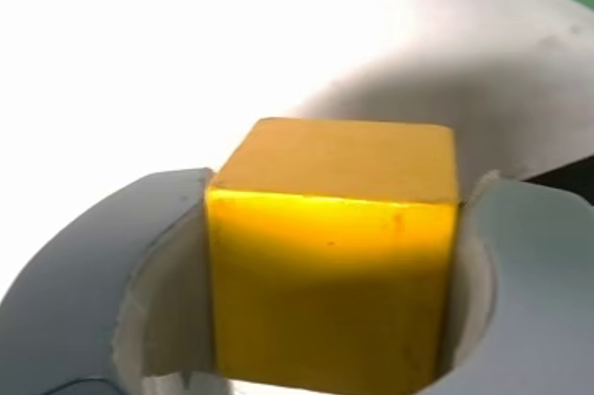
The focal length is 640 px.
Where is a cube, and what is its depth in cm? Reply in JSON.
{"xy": [334, 254], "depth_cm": 10.1}
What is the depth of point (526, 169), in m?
0.20
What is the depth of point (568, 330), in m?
0.07
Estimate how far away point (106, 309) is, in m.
0.08
